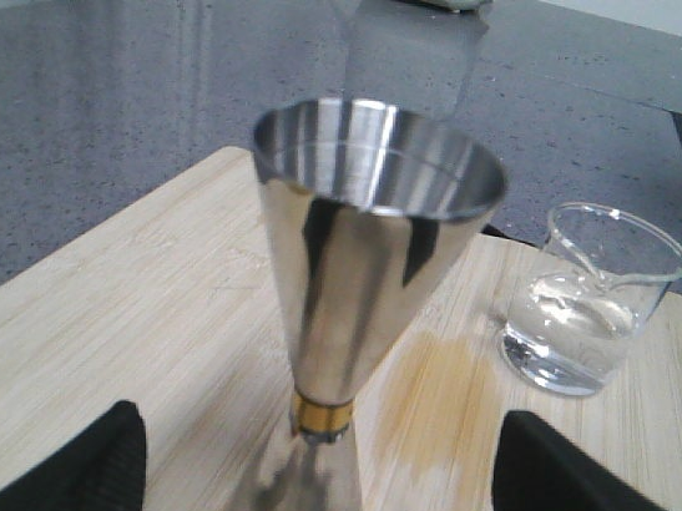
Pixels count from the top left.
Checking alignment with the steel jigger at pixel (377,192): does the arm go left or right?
Right, judging by the image.
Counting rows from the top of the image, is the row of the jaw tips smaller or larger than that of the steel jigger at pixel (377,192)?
The row number is larger for the jaw tips.
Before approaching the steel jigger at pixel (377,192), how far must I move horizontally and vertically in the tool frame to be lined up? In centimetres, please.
The gripper should go 1.1 cm right and 4.3 cm up.
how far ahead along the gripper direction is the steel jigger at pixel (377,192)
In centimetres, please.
That'd be 2.6 cm.
